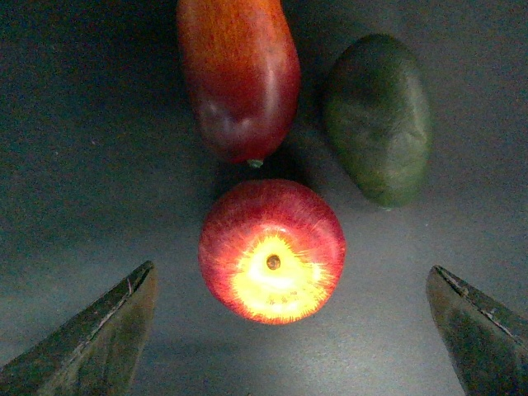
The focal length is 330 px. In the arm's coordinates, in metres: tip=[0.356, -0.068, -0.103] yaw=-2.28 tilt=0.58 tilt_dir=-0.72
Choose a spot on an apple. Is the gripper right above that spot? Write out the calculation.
Apple: pixel (272, 260)
Spot straight below the gripper: (279, 256)
Offset right in the image ≈ -0.002 m
Offset up in the image ≈ -0.002 m
Image right, in the arm's axes = (cos(yaw), sin(yaw)) = (cos(-2.28), sin(-2.28)) = (-0.651, -0.759)
Image up, in the arm's axes = (-sin(yaw), cos(yaw)) = (0.759, -0.651)
Move = offset right × image right + offset up × image up = -0.002 × (-0.651, -0.759) + (-0.002) × (0.759, -0.651) = (0.000, 0.003) m
New position = tip + move = (0.356, -0.068) + (0.000, 0.003) = (0.356, -0.065) m
Length of the move = √(0.000² + 0.003²) = 0.003 m
Lined up (within 0.02 m)? 0.003 < 0.02, so yes
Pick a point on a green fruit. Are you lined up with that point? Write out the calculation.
Green fruit: pixel (379, 115)
Spot straight below the gripper: (279, 256)
Offset right in the image ≈ 0.050 m
Offset up in the image ≈ 0.069 m
Image right, in the arm's axes = (cos(yaw), sin(yaw)) = (cos(-2.28), sin(-2.28)) = (-0.651, -0.759)
Image up, in the arm's axes = (-sin(yaw), cos(yaw)) = (0.759, -0.651)
Move = offset right × image right + offset up × image up = 0.050 × (-0.651, -0.759) + 0.069 × (0.759, -0.651) = (0.020, -0.083) m
New position = tip + move = (0.356, -0.068) + (0.020, -0.083) = (0.376, -0.151) m
Length of the move = √(0.020² + (-0.083)²) = 0.085 m
Lined up (within 0.02 m)? 0.085 ≥ 0.02, so no
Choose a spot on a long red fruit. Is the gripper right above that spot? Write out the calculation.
Long red fruit: pixel (239, 74)
Spot straight below the gripper: (279, 256)
Offset right in the image ≈ -0.020 m
Offset up in the image ≈ 0.087 m
Image right, in the arm's axes = (cos(yaw), sin(yaw)) = (cos(-2.28), sin(-2.28)) = (-0.651, -0.759)
Image up, in the arm's axes = (-sin(yaw), cos(yaw)) = (0.759, -0.651)
Move = offset right × image right + offset up × image up = -0.020 × (-0.651, -0.759) + 0.087 × (0.759, -0.651) = (0.079, -0.041) m
New position = tip + move = (0.356, -0.068) + (0.079, -0.041) = (0.435, -0.109) m
Length of the move = √(0.079² + (-0.041)²) = 0.089 m
Lined up (within 0.02 m)? 0.089 ≥ 0.02, so no
